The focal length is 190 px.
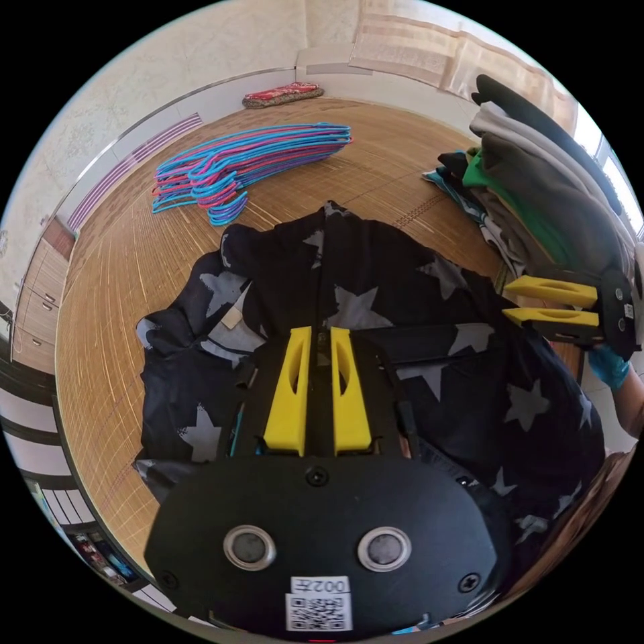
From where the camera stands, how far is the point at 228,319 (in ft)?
0.716

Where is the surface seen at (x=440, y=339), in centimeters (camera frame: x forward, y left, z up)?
(19.5, -13.4, -1.3)

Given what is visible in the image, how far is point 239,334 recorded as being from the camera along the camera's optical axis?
0.213 meters

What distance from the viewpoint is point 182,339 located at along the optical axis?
20.9 cm

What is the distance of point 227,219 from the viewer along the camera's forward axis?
0.944 feet

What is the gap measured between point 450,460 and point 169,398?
34.7 centimetres

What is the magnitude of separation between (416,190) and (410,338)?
1.176ft

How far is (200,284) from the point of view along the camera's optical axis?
220mm

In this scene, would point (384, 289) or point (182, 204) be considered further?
point (182, 204)

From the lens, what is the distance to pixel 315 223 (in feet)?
0.832

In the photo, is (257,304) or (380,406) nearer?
(380,406)

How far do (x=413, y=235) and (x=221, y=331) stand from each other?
0.325m

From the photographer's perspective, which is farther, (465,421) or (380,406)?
(465,421)

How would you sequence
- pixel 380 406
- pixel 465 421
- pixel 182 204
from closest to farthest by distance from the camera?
1. pixel 380 406
2. pixel 465 421
3. pixel 182 204

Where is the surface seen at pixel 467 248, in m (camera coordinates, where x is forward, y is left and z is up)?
(0.268, -0.262, 0.144)

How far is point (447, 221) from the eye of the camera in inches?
11.51

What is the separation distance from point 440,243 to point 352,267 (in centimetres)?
18.0

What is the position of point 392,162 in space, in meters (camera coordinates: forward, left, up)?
(0.375, -0.183, 0.446)

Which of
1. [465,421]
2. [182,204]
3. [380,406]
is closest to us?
[380,406]

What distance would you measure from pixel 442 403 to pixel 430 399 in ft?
0.056

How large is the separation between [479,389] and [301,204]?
402 mm

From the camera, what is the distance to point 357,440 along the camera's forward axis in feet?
0.199

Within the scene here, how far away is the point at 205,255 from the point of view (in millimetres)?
235
